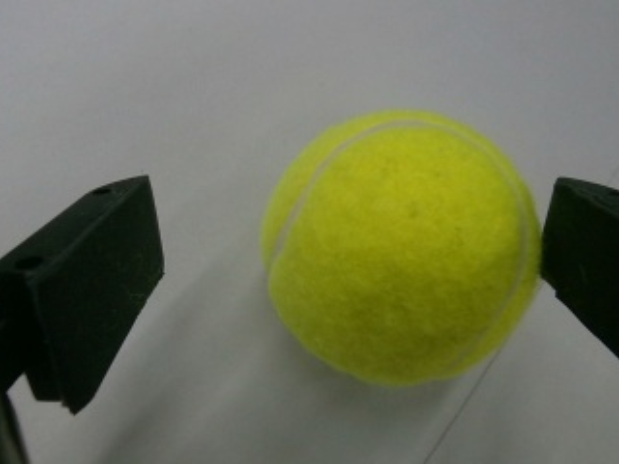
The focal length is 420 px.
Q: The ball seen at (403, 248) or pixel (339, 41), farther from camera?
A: Pixel (339, 41).
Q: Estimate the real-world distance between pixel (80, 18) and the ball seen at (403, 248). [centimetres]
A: 16.2cm.
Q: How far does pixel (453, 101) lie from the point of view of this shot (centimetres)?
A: 17.1cm.
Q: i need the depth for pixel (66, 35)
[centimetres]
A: 16.1cm.
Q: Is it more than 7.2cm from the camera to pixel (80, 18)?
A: Yes.
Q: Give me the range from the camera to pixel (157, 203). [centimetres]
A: 14.0cm.
